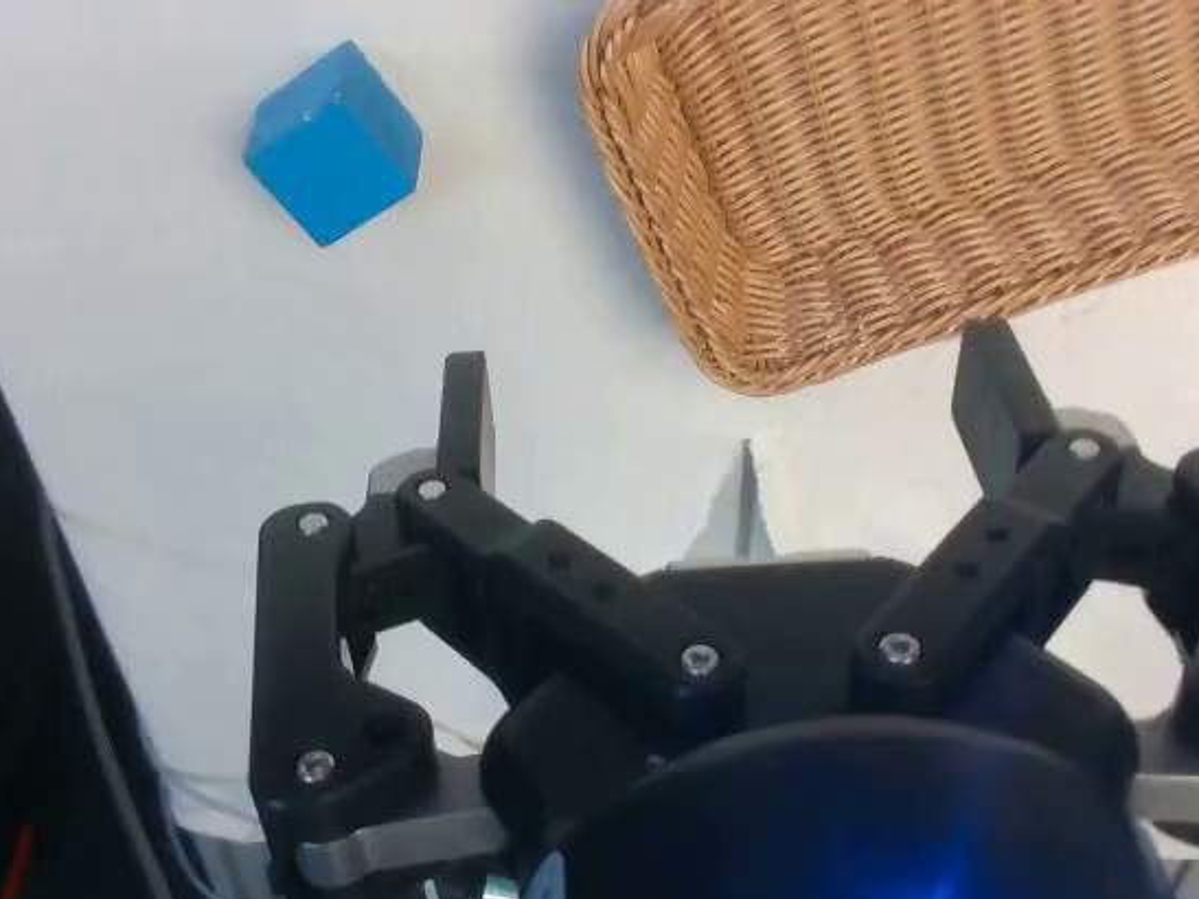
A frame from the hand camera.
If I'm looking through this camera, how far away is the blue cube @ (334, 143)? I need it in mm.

522 millimeters

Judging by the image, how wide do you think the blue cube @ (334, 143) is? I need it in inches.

2.6 inches

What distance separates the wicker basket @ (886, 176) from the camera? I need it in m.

0.576 meters

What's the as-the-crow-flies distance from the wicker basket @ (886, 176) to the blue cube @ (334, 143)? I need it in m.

0.235 meters

